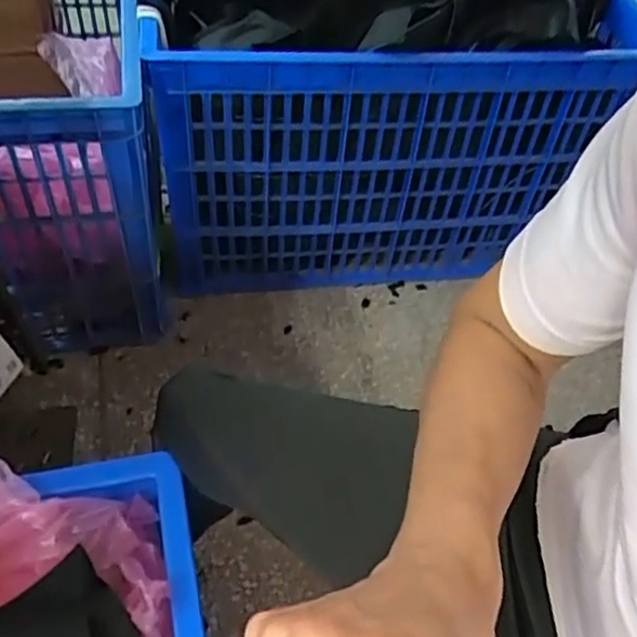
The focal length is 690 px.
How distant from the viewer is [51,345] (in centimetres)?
119.6

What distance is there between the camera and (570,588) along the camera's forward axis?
418mm

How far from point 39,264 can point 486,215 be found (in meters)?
0.77

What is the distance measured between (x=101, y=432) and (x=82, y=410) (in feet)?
0.15

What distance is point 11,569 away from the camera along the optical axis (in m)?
0.59

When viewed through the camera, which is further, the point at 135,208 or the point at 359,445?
the point at 135,208

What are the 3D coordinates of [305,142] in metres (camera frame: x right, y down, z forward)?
(-0.020, -0.279, 1.085)

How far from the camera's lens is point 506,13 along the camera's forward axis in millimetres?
1114

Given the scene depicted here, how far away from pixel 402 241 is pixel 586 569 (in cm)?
92.6

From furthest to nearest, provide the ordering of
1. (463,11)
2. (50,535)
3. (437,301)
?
(437,301) → (463,11) → (50,535)

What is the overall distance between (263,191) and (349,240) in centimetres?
20.2

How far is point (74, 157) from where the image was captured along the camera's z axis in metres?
0.92

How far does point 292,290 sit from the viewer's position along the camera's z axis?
1.34m

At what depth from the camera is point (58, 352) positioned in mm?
1205

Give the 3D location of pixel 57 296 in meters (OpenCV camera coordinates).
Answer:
(-0.416, -0.035, 1.112)

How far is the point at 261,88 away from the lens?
0.99 metres

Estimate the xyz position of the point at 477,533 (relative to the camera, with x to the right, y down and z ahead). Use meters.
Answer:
(0.065, 0.088, 0.283)

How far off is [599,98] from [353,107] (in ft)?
1.35

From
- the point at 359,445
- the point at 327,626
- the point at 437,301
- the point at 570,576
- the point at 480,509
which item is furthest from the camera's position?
the point at 437,301

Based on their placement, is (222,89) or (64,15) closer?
(222,89)

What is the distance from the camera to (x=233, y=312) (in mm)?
1295

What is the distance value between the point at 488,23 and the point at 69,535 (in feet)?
3.19

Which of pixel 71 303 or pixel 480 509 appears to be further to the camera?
pixel 71 303
